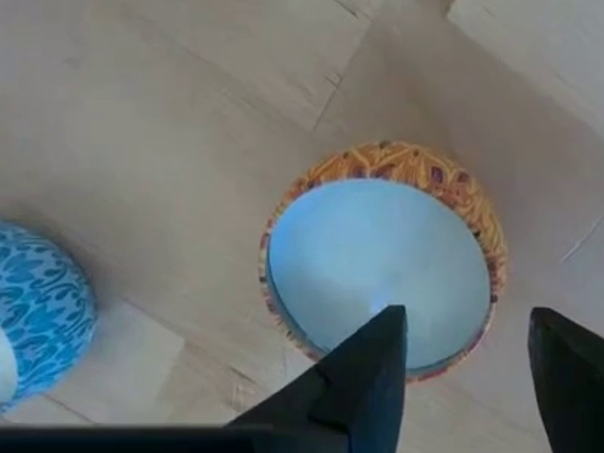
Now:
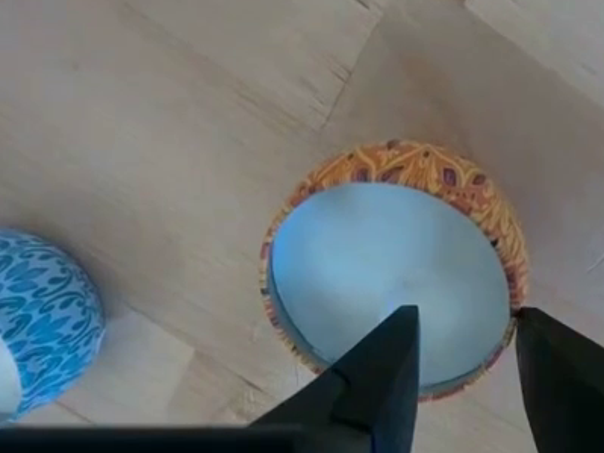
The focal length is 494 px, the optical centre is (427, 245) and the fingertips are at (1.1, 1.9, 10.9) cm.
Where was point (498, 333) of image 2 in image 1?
[479, 318]
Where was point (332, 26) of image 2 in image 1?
[324, 33]
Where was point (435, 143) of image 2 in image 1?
[421, 143]
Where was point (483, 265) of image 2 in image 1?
[466, 256]
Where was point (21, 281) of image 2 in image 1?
[19, 272]
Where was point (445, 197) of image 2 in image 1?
[433, 193]
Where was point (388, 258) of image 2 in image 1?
[379, 249]
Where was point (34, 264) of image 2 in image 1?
[30, 256]
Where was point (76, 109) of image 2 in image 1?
[74, 107]
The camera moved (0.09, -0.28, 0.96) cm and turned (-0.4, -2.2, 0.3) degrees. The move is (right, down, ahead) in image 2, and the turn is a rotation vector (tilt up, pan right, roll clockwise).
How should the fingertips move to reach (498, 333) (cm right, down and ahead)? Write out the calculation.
Match in image 1: (479, 318)
Lens distortion: small
With the camera's turn undone = (479, 318) rotated by (0.4, 2.2, -0.3) degrees = (499, 314)
Parallax in y = 314 - 333 = -19 px
Pixels from centre = 314 - 245 = 69 px
Depth = (focal length * move down - pixels from centre * move ahead) / parallax = (494 * (-0.28) - 69 * 0.96) / (-19) = (-138.32 - 66.24) / (-19) = -204.56 / (-19) = 10.8 cm
Right of the camera = (x - centre x) * depth / focal length = (498 - 427) * 10.8 / 494 = 1.6 cm
Down from the camera = (y - centre y) * depth / focal length = (333 - 245) * 10.8 / 494 = 1.9 cm
From the fingertips = (right, down, depth) - fingertips = (1.6, 1.9, 10.8) - (1.1, 1.9, 10.9) = (0.5, 0.0, -0.1) cm
Between the fingers? yes
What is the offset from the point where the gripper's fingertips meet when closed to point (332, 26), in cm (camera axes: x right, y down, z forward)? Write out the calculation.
Match in image 1: (324, 33)
Lens distortion: small
With the camera's turn undone = (324, 33) rotated by (0.4, 2.2, -0.3) degrees = (342, 31)
Parallax in x = 342 - 332 = 10 px
Pixels from centre = 342 - 427 = -85 px
Depth = (focal length * move right - pixels from centre * move ahead) / parallax = (494 * 0.09 - (-85) * 0.96) / 10 = (44.46 - (-81.6)) / 10 = 126.06 / 10 = 12.6 cm
Right of the camera = (x - centre x) * depth / focal length = (332 - 427) * 12.6 / 494 = -2.4 cm
Down from the camera = (y - centre y) * depth / focal length = (26 - 245) * 12.6 / 494 = -5.6 cm
From the fingertips = (right, down, depth) - fingertips = (-2.4, -5.6, 12.6) - (1.1, 1.9, 10.9) = (-3.5, -7.5, 1.7) cm
Between the fingers? no
